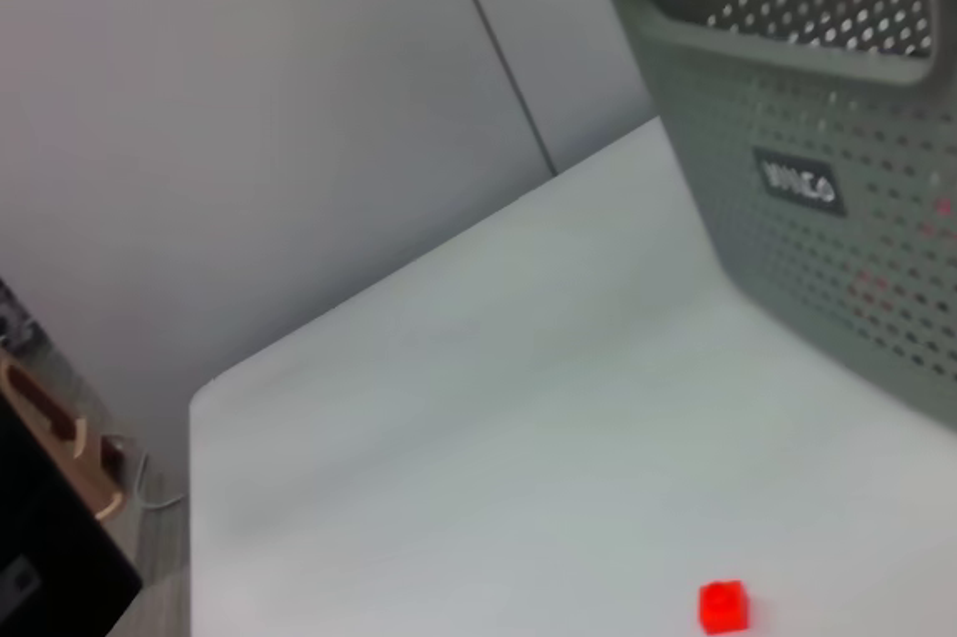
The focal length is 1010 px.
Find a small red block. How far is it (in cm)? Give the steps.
Location: (724, 601)
Edges: (721, 582), (725, 633)
Span in pixels = √((725 - 721)² + (633 - 582)²) = 51 px
Physical span ≈ 1.8 cm
Distance from the camera = focal length × physical span / span in pixels = 1010 × 1.8 / 51 = 35.6 cm
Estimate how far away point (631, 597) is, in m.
0.39
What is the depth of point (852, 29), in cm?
54.8
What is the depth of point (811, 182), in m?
0.36
